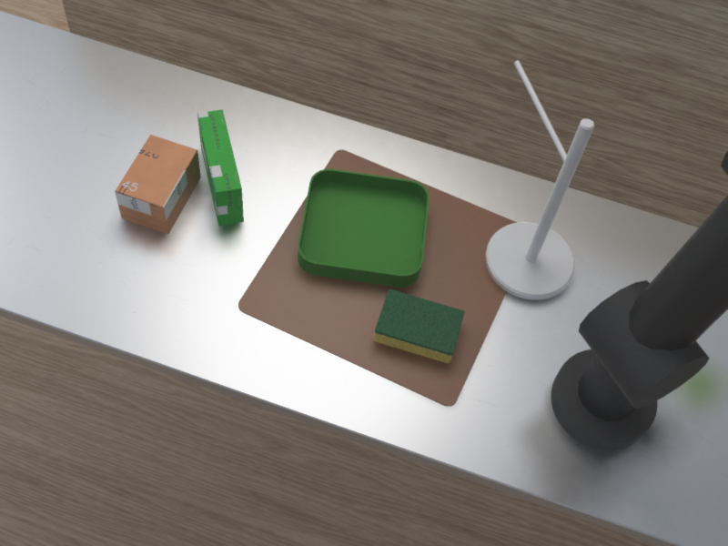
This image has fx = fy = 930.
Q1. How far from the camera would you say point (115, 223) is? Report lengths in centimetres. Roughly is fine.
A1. 141 cm

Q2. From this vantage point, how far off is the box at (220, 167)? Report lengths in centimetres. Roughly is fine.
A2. 137 cm

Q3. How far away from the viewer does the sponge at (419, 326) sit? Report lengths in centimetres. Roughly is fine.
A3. 131 cm

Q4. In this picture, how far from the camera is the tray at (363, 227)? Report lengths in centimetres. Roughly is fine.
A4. 143 cm

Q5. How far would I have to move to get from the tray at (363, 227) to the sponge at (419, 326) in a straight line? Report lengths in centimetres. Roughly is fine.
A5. 20 cm

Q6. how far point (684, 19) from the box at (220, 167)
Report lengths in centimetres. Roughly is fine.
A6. 78 cm

